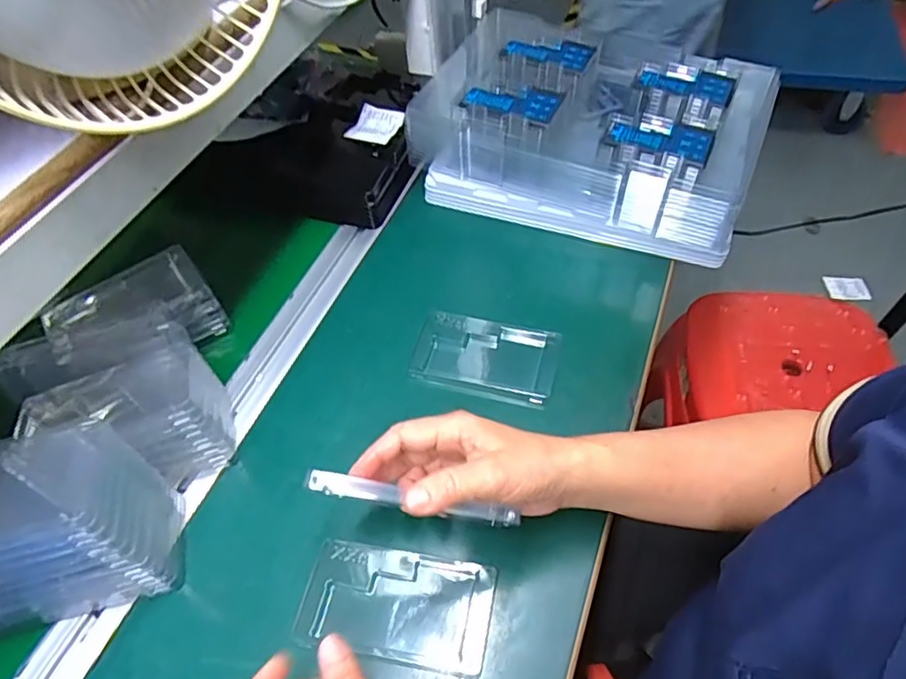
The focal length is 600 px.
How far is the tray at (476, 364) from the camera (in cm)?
53.7
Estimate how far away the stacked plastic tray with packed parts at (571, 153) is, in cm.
64.8
